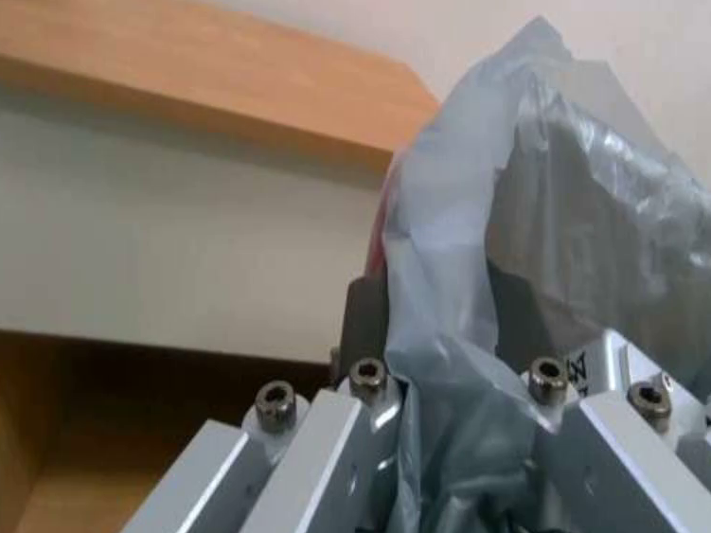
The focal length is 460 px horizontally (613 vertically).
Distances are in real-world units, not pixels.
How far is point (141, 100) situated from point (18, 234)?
4.91 inches

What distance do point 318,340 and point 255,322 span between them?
0.179 feet

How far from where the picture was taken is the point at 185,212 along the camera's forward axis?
34.7cm

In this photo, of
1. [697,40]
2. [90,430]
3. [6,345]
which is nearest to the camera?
[6,345]

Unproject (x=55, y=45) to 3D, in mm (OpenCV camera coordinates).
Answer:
(-197, -109, 316)

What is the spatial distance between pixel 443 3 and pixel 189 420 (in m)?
0.554

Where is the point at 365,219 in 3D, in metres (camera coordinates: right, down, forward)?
(0.009, -0.028, 0.361)

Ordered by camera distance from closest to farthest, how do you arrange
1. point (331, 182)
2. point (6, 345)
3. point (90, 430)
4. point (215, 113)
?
point (215, 113)
point (331, 182)
point (6, 345)
point (90, 430)

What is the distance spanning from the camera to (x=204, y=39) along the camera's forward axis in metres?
0.437

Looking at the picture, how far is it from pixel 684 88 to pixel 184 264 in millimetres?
843

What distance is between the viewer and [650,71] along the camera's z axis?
740 millimetres

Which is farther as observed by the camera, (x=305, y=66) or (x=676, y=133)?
(x=676, y=133)

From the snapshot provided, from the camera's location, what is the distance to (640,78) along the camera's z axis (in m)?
0.742

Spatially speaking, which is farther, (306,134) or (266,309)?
(266,309)

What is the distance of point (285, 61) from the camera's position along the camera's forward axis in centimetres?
45.1

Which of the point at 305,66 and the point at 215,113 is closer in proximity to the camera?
the point at 215,113

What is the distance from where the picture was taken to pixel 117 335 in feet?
1.244

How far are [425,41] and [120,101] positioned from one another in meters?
0.480

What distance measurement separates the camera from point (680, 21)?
2.345 ft

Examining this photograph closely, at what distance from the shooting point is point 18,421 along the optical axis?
0.460 meters

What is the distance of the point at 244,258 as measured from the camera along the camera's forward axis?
0.367 m

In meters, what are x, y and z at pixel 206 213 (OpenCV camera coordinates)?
(-0.109, -0.029, 0.349)

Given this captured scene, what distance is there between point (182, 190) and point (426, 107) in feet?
0.804
